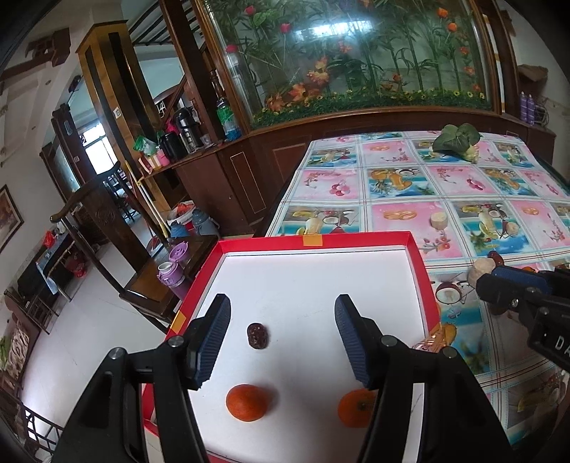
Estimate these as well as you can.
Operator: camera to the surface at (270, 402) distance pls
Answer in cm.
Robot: I'd say 15cm.
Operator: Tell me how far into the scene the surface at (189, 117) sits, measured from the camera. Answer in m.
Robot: Around 1.45m.
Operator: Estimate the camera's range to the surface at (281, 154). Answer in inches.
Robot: Roughly 55in from the viewpoint.
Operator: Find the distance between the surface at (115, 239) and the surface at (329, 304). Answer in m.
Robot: Looks like 1.00m.
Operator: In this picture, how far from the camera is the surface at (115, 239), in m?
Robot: Approximately 0.79m.
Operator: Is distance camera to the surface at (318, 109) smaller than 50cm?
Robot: No.
